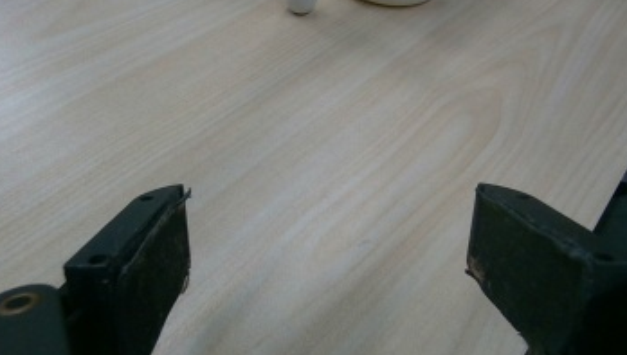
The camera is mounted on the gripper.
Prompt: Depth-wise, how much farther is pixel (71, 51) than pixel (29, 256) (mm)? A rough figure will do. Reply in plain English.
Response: About 60 mm further away.

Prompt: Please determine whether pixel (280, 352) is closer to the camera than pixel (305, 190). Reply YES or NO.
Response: YES

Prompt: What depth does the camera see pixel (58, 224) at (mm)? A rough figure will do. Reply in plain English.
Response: 128 mm from the camera.

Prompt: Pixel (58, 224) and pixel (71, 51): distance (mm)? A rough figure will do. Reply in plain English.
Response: It comes to 97 mm.

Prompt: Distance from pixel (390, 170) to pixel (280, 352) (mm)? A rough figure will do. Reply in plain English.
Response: 80 mm

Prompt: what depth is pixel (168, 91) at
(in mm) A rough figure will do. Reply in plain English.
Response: Roughly 172 mm from the viewpoint.

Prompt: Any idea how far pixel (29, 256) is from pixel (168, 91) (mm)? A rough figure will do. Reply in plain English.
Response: Roughly 86 mm in a straight line.

